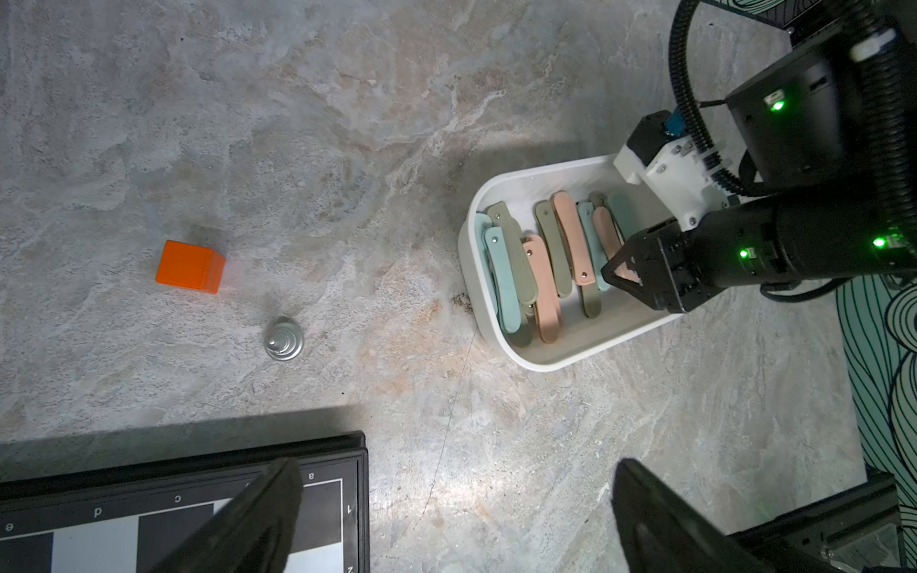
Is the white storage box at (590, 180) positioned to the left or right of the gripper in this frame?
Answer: right
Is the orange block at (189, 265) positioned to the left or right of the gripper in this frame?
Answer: left
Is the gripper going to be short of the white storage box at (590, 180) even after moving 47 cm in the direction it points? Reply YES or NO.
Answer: NO
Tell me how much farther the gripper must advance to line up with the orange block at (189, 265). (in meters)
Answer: 0.15 m
